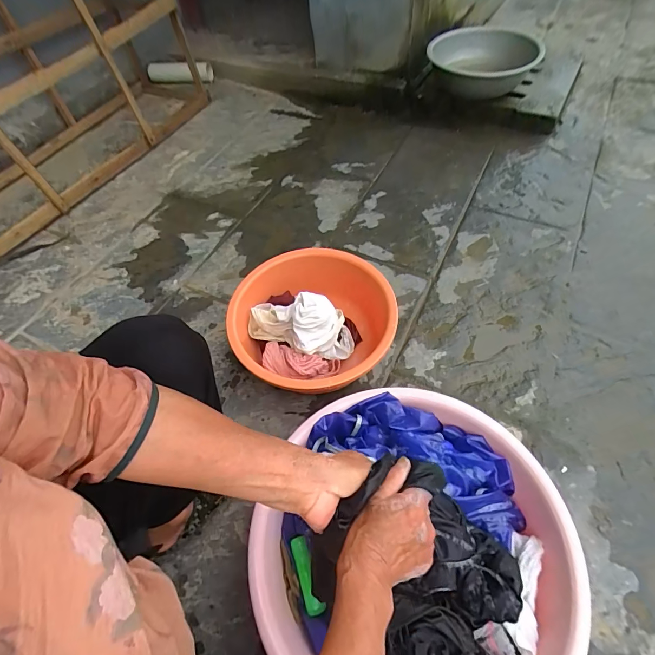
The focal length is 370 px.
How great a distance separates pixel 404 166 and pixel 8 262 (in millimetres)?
1299

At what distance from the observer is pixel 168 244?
1154mm

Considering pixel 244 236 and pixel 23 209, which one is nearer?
pixel 244 236

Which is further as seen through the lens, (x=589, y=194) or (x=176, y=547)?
(x=589, y=194)

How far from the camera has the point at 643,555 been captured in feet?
2.021

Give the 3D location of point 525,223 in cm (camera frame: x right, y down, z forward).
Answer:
(57.0, -29.9, 106.3)

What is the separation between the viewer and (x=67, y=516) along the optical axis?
254 mm

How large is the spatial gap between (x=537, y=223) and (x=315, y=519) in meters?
1.051

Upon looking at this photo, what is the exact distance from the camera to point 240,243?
113.0cm

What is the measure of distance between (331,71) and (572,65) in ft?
3.118

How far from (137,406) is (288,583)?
406 mm

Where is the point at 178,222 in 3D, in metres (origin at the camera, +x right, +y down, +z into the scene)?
(-0.489, -0.345, 1.215)

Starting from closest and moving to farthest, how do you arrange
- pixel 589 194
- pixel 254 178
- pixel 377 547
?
pixel 377 547 → pixel 589 194 → pixel 254 178

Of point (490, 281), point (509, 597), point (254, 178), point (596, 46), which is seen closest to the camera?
point (509, 597)

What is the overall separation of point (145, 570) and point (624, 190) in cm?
145.9

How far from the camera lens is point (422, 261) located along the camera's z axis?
3.294ft

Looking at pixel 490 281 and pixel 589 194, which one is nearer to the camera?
pixel 490 281

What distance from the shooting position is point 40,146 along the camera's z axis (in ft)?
5.147

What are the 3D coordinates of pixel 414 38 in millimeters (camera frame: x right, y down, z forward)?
(312, -1032, 1316)

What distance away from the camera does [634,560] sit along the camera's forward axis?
24.13 inches

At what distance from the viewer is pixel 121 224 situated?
1.228 metres

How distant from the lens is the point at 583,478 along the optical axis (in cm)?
68.1

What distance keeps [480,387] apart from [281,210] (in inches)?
31.41
